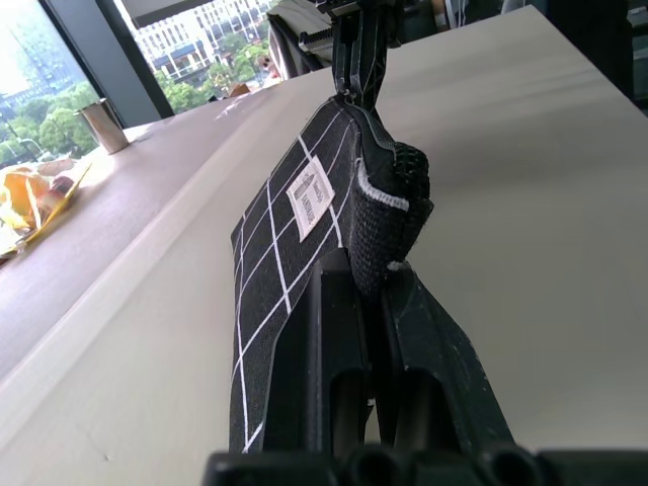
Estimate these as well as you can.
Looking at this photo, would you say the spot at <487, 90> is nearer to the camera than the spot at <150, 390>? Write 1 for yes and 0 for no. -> 0
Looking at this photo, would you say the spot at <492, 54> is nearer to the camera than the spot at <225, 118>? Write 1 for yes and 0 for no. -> 1
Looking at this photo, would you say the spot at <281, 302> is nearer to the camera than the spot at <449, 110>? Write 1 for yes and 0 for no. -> 1
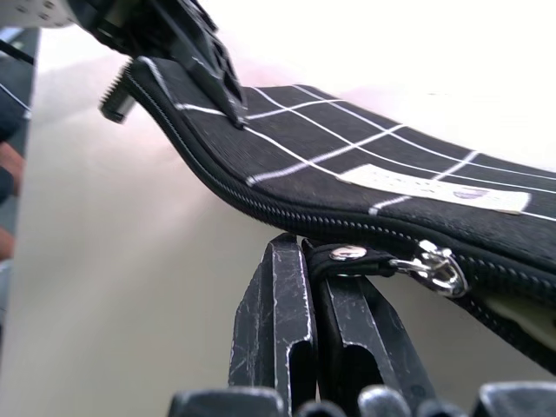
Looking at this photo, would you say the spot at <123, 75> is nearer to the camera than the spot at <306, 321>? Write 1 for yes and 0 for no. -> 0
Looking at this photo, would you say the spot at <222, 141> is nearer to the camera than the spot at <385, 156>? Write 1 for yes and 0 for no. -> 1
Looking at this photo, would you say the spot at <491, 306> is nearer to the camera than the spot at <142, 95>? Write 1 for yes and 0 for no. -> 1
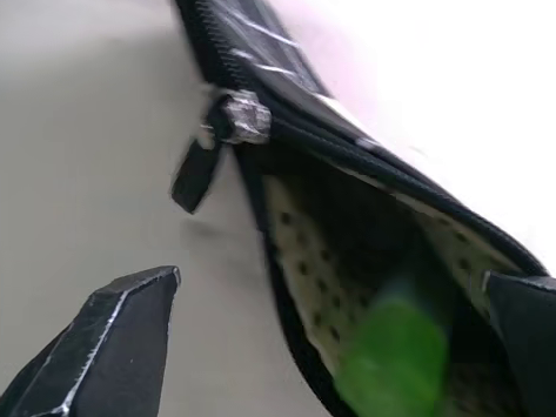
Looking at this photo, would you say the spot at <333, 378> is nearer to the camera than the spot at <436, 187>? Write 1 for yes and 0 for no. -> 0
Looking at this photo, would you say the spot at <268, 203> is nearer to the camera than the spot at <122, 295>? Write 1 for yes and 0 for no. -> 0
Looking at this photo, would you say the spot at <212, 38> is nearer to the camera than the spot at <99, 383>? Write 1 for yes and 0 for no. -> 0
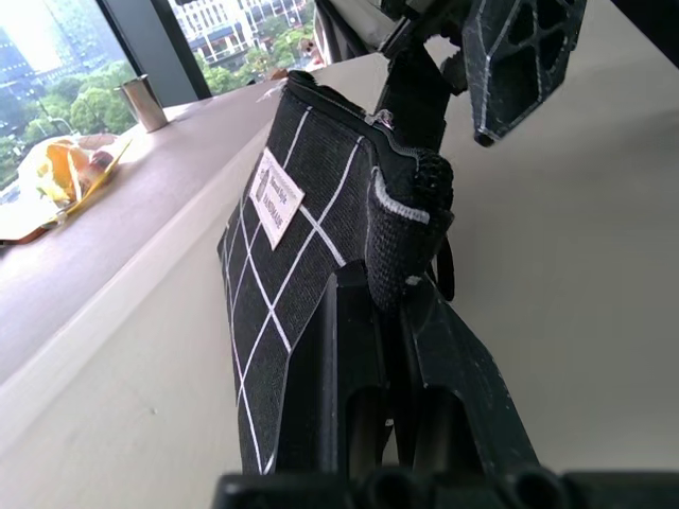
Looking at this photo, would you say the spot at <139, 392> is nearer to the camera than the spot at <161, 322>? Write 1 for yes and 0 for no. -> 1
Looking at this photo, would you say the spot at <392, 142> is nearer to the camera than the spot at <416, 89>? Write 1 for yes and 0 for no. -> 1
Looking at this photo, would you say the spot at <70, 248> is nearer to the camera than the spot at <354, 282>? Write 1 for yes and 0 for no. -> 0
